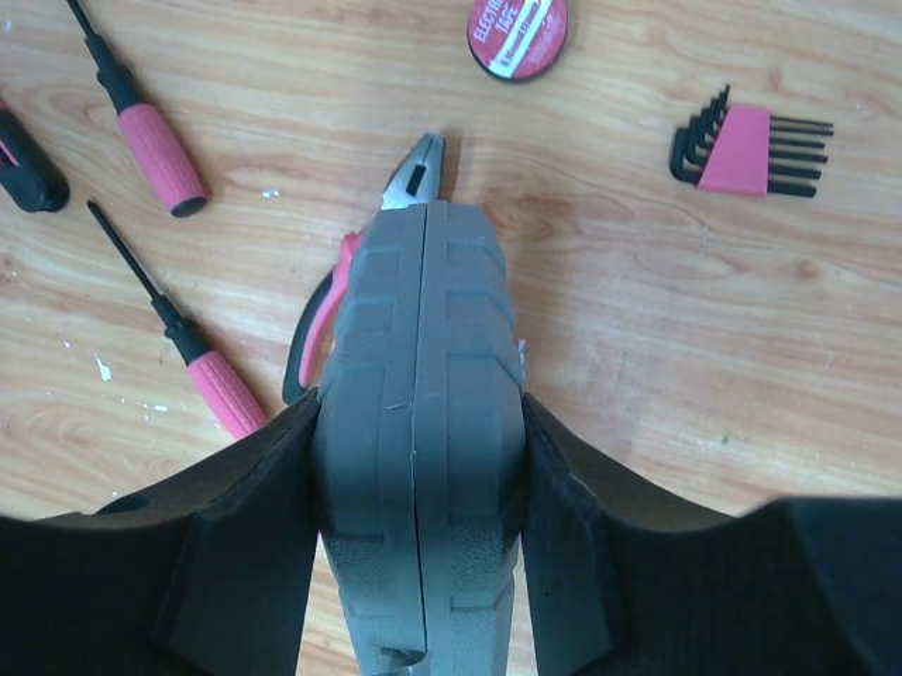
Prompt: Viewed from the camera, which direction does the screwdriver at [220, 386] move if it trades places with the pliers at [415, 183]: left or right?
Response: Right

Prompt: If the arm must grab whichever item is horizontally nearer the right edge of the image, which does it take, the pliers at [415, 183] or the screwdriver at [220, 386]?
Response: The pliers

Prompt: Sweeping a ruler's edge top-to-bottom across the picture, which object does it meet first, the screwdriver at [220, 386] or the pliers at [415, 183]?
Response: The pliers

